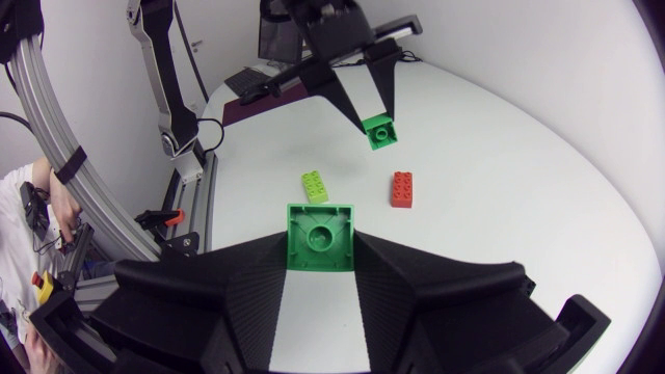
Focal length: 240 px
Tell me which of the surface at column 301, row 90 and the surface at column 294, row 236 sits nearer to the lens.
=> The closer one is the surface at column 294, row 236.
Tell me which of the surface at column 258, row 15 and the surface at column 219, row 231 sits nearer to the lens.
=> The closer one is the surface at column 219, row 231.
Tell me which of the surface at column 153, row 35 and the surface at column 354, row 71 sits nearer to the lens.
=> The closer one is the surface at column 153, row 35.
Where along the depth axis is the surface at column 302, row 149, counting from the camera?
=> About 527mm from the camera.
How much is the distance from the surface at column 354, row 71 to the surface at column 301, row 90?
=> roughly 263mm
